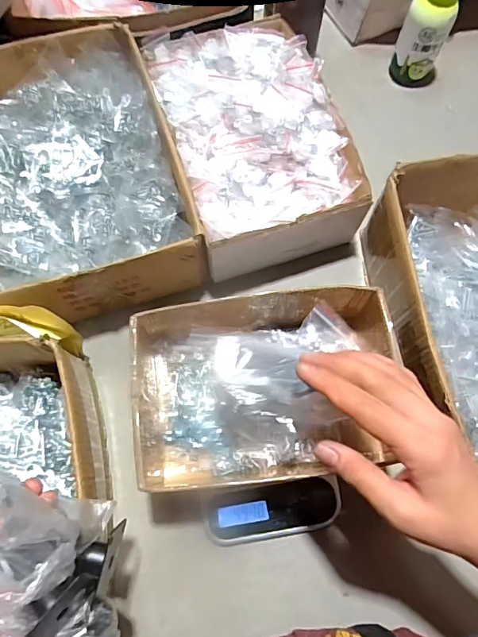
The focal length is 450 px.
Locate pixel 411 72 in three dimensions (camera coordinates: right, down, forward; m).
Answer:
(0.247, -0.351, 0.638)

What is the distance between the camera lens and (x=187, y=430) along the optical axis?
0.47m

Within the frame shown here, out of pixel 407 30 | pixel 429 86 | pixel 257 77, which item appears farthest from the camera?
pixel 429 86

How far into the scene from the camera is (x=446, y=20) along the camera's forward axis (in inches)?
22.31

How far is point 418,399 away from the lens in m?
0.29

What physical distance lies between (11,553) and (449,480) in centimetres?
29.5

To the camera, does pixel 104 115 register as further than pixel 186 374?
Yes

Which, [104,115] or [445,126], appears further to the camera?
[445,126]

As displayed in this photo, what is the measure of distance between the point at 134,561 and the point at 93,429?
149mm

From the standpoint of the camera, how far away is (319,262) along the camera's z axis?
1.961 feet

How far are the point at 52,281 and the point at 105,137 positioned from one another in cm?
21.1

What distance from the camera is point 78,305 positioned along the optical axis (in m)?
0.50

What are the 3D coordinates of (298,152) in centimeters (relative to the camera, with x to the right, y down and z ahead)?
(7.0, -19.6, 53.0)

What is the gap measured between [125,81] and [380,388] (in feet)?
1.55

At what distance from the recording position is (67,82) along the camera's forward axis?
1.791ft

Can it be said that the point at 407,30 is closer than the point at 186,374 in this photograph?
No

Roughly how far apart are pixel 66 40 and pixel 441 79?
530mm

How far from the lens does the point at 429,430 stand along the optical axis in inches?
10.82

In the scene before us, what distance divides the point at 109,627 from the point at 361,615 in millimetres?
258

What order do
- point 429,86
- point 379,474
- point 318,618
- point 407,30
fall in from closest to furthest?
point 379,474 → point 318,618 → point 407,30 → point 429,86

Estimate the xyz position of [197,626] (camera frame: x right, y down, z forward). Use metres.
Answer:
(-0.042, 0.308, 0.447)

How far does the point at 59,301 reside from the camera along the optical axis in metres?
0.47

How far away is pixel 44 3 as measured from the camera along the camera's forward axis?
0.63 metres
